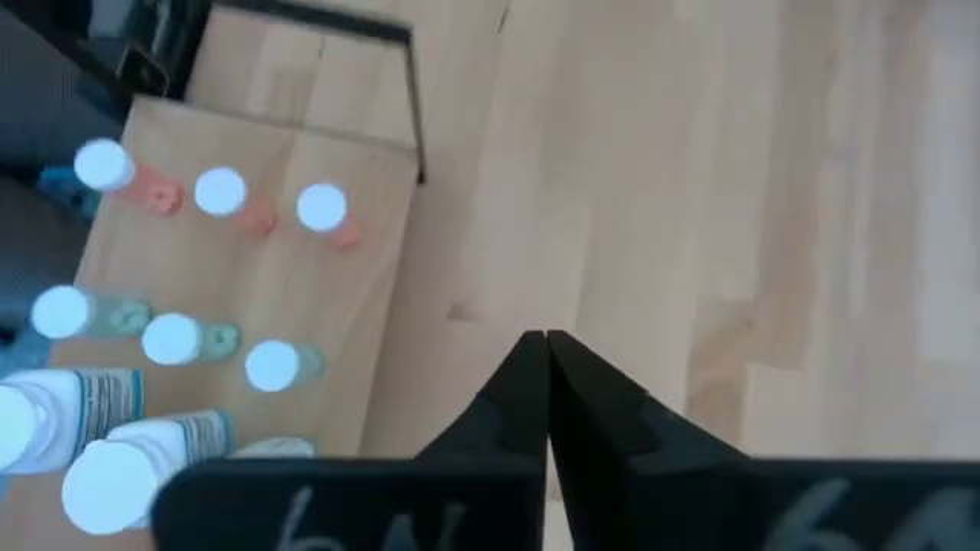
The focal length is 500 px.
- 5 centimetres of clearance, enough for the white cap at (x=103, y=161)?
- yes
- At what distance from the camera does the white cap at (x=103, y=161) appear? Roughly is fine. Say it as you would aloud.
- twenty-six centimetres
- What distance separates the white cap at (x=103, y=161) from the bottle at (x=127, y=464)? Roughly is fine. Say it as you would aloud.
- sixteen centimetres
